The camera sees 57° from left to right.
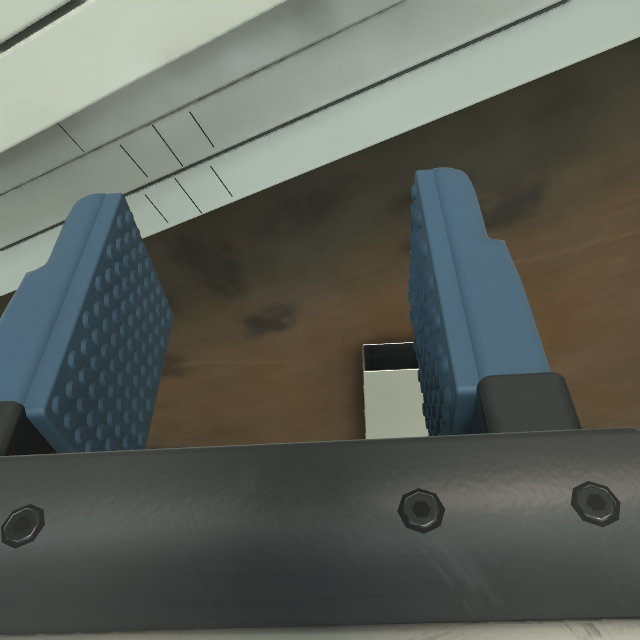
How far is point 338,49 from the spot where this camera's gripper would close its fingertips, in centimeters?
8.0

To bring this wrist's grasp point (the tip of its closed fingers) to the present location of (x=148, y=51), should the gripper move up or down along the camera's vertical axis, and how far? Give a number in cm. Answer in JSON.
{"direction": "up", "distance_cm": 4.6}

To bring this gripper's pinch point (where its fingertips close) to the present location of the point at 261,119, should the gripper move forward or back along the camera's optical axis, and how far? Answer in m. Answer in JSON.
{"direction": "forward", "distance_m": 0.061}

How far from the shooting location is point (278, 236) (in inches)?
11.05

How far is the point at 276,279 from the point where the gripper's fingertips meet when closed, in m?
0.17

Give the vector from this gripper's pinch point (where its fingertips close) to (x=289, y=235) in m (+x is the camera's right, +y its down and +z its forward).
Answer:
(-0.006, -0.025, 0.150)

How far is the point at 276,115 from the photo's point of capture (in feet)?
0.62

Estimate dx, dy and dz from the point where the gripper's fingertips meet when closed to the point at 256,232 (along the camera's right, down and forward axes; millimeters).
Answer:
(-21, -26, 149)

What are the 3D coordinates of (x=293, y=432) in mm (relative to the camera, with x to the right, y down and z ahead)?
(-19, 79, 414)

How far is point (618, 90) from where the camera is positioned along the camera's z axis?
0.742 ft

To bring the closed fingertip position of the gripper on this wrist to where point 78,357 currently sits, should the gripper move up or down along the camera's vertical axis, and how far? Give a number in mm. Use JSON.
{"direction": "down", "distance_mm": 21}

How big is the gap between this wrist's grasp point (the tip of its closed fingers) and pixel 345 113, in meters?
0.08

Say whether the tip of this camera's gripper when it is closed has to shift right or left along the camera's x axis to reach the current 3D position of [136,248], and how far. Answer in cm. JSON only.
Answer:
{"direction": "left", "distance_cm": 2.9}

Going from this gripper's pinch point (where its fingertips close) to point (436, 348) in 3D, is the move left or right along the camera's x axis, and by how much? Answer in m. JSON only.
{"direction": "right", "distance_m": 0.027}

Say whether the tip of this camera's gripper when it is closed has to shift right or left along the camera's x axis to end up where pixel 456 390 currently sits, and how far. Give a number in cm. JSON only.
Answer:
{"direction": "right", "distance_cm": 2.7}

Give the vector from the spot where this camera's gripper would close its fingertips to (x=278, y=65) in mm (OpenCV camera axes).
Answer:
(-4, -62, 48)

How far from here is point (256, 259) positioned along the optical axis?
0.29 m

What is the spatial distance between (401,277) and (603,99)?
0.387ft

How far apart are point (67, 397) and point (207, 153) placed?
0.13 meters
